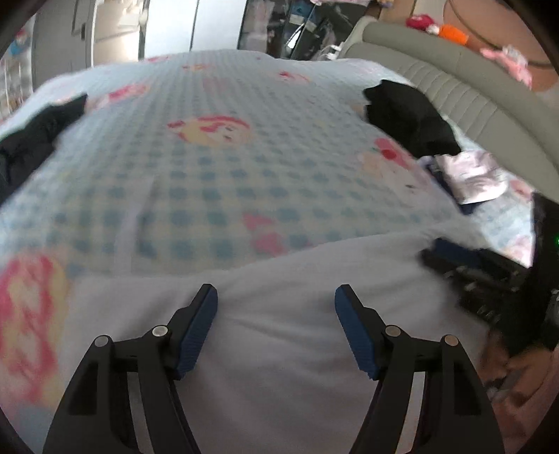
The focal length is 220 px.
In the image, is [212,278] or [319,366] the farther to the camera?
[212,278]

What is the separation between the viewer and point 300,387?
0.091 m

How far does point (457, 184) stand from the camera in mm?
315

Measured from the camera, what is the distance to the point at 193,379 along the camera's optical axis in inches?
3.23

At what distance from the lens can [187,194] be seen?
174 mm

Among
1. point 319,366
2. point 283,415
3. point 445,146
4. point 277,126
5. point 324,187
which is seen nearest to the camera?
point 283,415

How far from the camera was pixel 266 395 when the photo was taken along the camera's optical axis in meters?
0.085

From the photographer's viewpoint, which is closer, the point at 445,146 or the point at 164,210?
the point at 164,210

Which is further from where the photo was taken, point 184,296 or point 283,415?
point 184,296

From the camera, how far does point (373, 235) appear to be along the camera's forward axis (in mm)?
176

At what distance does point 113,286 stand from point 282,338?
106 mm

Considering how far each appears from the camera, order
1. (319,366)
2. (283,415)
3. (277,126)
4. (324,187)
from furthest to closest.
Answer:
(277,126)
(324,187)
(319,366)
(283,415)

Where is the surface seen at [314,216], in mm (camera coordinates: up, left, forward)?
(10, -31, 190)

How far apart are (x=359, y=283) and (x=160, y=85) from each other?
0.612 m

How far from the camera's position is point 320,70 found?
0.767 m

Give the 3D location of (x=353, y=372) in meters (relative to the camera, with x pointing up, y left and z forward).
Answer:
(-0.084, -0.044, 0.100)

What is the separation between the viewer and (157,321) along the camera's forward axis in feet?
0.310

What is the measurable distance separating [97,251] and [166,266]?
0.060 meters

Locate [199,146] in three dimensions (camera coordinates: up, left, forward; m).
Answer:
(0.097, 0.095, 0.235)

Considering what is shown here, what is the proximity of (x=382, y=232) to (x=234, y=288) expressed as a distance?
153mm

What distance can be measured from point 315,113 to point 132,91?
0.454 metres

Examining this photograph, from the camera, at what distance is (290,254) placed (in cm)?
15.2

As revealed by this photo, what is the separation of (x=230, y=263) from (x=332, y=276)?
0.069m
